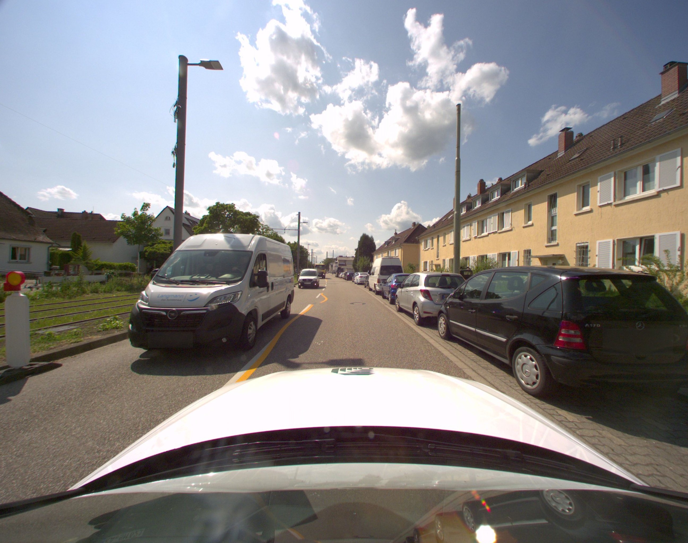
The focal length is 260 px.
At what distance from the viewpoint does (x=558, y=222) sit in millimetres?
13752

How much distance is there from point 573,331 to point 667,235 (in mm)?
11259

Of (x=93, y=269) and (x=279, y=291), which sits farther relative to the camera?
(x=93, y=269)

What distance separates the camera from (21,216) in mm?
24409

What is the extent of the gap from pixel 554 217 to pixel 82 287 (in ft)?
86.0

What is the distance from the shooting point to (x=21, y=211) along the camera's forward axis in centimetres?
2477

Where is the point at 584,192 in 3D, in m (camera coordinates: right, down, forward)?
(11.71, -3.80, 12.77)

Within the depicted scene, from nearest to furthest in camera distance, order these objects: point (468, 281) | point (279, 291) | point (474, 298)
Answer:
1. point (474, 298)
2. point (468, 281)
3. point (279, 291)

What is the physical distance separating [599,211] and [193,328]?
16.3 meters

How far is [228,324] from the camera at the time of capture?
4.83 m

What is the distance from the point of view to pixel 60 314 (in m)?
8.81

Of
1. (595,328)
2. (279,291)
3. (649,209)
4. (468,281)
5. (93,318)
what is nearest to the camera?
(595,328)

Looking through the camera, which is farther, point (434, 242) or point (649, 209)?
point (434, 242)

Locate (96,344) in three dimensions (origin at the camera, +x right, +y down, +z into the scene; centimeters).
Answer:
(-515, 150, 525)

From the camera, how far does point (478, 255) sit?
21.5 meters

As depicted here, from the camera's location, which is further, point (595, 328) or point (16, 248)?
point (16, 248)

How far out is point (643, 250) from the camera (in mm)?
10545

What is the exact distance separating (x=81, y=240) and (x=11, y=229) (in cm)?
508

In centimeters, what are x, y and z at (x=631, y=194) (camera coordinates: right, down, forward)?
(1166, -309, 1062)

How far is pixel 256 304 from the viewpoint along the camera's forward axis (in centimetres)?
536

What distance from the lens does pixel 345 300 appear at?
1373cm

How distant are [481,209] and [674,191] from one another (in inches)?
495

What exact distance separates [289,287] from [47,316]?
7828mm
